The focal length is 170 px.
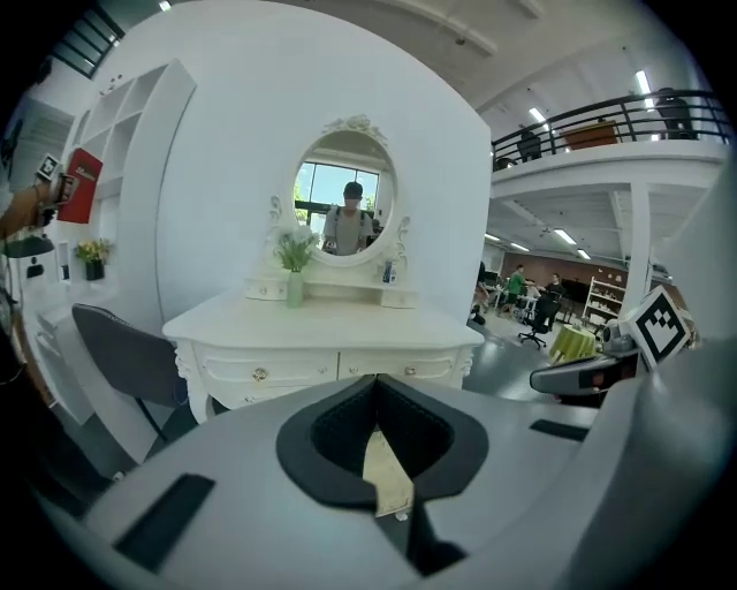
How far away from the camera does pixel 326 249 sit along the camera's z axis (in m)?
0.753

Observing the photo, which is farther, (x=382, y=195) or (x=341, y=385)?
(x=382, y=195)

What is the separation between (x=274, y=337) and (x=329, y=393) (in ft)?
1.239

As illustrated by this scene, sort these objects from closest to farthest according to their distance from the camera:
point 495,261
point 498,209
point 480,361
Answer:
1. point 480,361
2. point 498,209
3. point 495,261

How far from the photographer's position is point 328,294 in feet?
2.422

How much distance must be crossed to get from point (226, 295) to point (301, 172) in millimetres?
602

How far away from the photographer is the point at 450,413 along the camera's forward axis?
62mm

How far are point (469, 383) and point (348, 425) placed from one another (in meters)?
1.913

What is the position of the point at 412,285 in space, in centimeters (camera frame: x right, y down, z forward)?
(21.6, -3.9, 87.0)

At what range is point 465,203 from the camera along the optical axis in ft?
2.862

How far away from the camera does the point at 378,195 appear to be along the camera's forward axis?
75.5 cm

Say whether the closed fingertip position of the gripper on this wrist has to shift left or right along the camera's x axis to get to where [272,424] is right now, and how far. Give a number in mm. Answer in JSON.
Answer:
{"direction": "left", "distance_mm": 47}

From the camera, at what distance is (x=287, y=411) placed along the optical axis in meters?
0.065

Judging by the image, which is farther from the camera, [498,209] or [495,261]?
[495,261]

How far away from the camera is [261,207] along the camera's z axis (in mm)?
612

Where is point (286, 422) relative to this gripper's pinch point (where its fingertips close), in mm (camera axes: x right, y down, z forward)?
(-42, -1, -53)

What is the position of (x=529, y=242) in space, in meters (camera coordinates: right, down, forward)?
(5.195, -1.652, 4.407)

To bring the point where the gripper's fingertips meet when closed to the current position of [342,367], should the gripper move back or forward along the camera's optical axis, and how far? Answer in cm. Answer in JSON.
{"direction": "forward", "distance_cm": 33.8}

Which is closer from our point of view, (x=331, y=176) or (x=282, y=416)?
(x=282, y=416)

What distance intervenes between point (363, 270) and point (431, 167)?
64.3 centimetres

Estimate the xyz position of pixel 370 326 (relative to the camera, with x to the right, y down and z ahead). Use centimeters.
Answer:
(-0.1, 10.4, 52.7)

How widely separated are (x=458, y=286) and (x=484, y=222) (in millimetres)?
454

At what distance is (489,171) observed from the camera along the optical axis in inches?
35.11

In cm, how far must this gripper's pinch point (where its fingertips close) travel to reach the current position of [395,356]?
38.0

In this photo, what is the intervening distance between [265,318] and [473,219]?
1164 mm

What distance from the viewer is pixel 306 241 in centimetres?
54.9

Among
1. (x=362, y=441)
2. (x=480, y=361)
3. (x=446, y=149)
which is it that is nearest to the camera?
(x=362, y=441)
